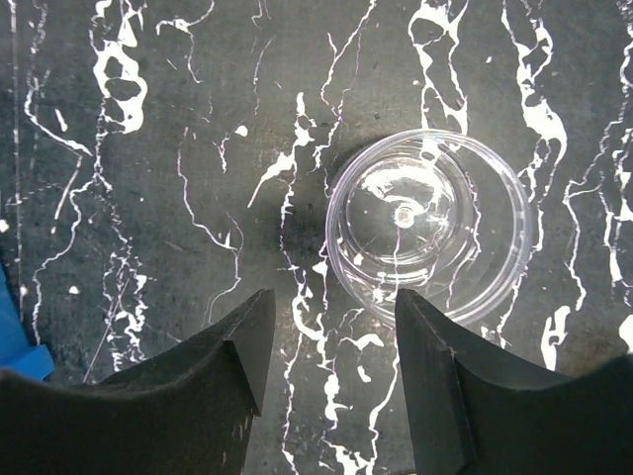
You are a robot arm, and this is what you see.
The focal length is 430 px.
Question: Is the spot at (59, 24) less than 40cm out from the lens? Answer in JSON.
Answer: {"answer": true}

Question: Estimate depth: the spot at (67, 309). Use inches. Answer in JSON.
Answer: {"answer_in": 9.5}

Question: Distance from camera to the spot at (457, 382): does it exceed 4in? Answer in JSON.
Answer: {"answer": false}

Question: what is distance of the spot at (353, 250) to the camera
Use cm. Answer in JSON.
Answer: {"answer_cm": 23.2}

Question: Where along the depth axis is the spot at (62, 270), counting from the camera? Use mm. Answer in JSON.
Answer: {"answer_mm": 237}

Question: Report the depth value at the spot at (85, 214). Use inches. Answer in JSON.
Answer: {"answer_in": 9.1}

